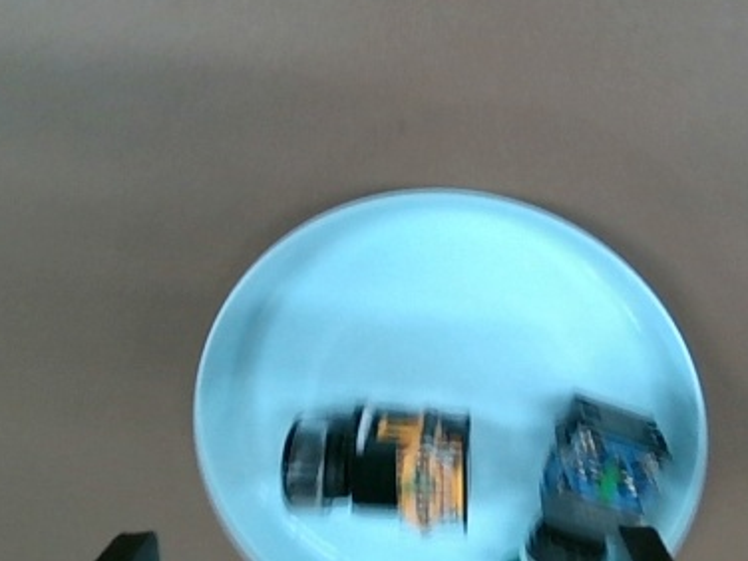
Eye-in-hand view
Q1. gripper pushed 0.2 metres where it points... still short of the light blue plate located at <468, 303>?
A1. No

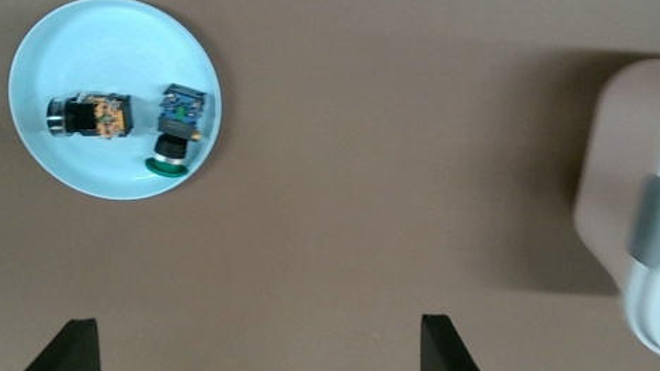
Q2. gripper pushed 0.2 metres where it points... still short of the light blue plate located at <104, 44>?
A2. Yes

